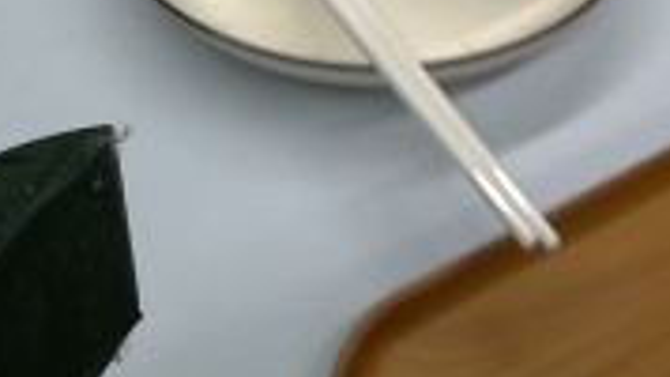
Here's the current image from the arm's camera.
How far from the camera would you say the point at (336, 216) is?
23.2 centimeters

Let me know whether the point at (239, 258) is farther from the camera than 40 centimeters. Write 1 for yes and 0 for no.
0

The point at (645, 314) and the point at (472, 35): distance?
10.7 centimeters

